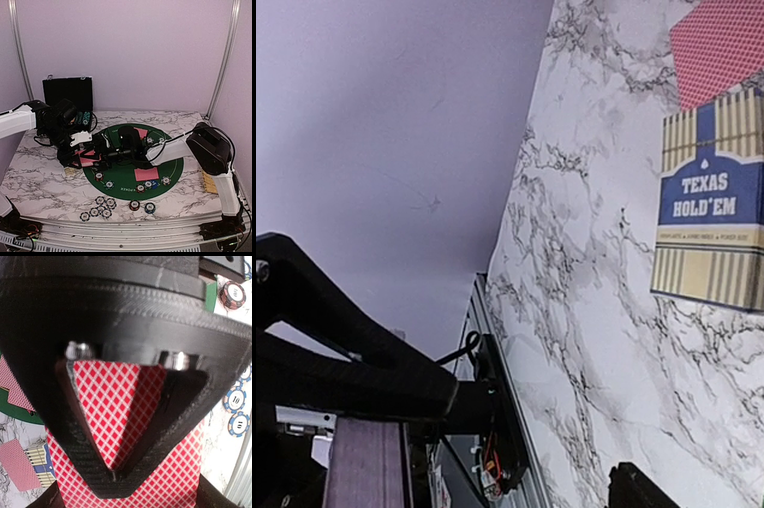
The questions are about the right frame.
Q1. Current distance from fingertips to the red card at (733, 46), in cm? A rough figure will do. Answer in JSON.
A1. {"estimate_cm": 22}

